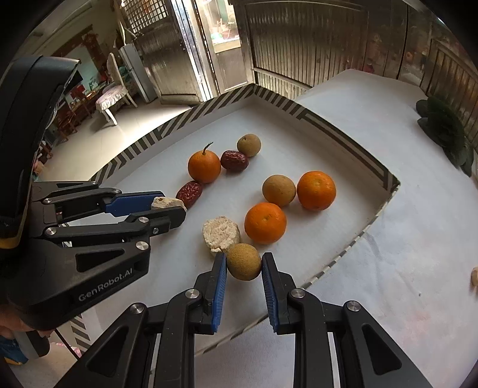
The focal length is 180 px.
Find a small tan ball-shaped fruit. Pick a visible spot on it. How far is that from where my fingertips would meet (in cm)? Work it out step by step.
Where the fingertips would meet: pixel (242, 262), depth ≈ 12.9 cm
Small tan ball-shaped fruit: pixel (244, 261), depth ≈ 11.1 cm
Forward = object depth − fingertip depth = 11.1 − 12.9 = -1.8 cm
Right of the fingertips ≈ 0.2 cm
Down from the fingertips ≈ -0.6 cm
Total distance = √(forward² + right² + down²) = √((-1.8)² + 0.2² + (-0.6)²) = 1.9 cm
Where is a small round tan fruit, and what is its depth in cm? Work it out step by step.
Location: (249, 143)
Opposite edges: (240, 138), (259, 150)
Apparent size = √((259 − 240)² + (150 − 138)²) = 22 px
Actual size ≈ 2.3 cm
Depth = focal length × actual size ÷ apparent size = 180 × 2.3 ÷ 22 = 18.8 cm
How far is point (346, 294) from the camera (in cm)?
11.7
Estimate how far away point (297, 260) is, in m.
0.136
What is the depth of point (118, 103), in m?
2.139
